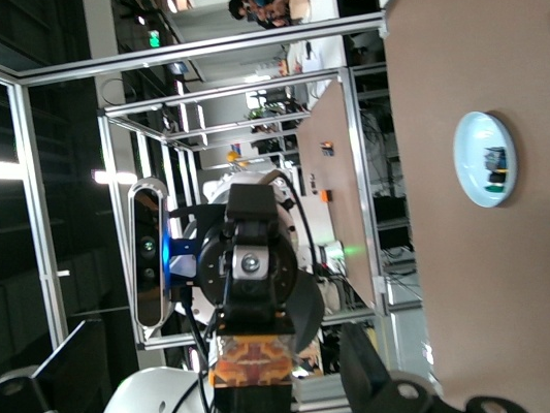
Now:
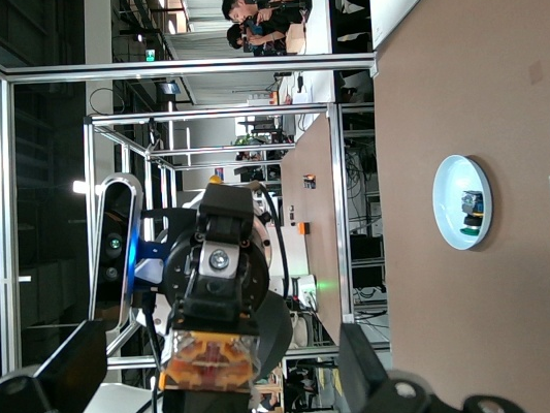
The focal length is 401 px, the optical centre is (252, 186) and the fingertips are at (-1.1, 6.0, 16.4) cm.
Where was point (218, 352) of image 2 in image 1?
[259, 351]
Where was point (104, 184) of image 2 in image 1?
[132, 190]
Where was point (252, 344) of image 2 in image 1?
[289, 341]
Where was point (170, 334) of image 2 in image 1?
[214, 337]
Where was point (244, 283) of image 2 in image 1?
[275, 278]
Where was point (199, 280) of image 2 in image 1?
[234, 284]
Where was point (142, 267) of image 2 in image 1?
[176, 263]
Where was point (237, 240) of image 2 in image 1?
[265, 241]
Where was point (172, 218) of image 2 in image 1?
[199, 215]
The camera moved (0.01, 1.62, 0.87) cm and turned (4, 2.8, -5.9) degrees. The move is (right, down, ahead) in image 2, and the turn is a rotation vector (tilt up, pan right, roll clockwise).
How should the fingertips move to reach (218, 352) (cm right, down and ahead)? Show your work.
In image 1: (259, 351)
Lens distortion: small
Corrected for the turn = (259, 351) rotated by (-4, -2.8, 5.9) degrees = (220, 384)
Disparity in y = 384 − 352 = 32 px
Pixels from centre = 384 − 186 = 198 px
Depth = (focal length × move down − pixels from centre × move ahead) / disparity = (401 × 1.62 − 198 × 0.87) / 32 = (649.62 − 172.26) / 32 = 477.36 / 32 = 14.9 cm
Right of the camera = (x − centre x) × depth / focal length = (218 − 252) × 14.9 / 401 = -1.3 cm
Down from the camera = (y − centre y) × depth / focal length = (352 − 186) × 14.9 / 401 = 6.2 cm
From the fingertips = (right, down, depth) − fingertips = (-1.3, 6.2, 14.9) − (-1.1, 6.0, 16.4) = (-0.2, 0.2, -1.5) cm
Between the fingers? yes
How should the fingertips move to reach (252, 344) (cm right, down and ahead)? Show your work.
In image 1: (289, 341)
Lens distortion: small
Corrected for the turn = (289, 341) rotated by (-4, -2.8, 5.9) degrees = (252, 376)
Disparity in y = 376 − 344 = 32 px
Pixels from centre = 376 − 186 = 190 px
Depth = (focal length × move down − pixels from centre × move ahead) / disparity = (401 × 1.62 − 190 × 0.87) / 32 = (649.62 − 165.3) / 32 = 484.32 / 32 = 15.1 cm
Right of the camera = (x − centre x) × depth / focal length = (252 − 252) × 15.1 / 401 = 0.0 cm
Down from the camera = (y − centre y) × depth / focal length = (344 − 186) × 15.1 / 401 = 5.9 cm
From the fingertips = (right, down, depth) − fingertips = (0.0, 5.9, 15.1) − (-1.1, 6.0, 16.4) = (1.1, -0.1, -1.3) cm
Between the fingers? yes
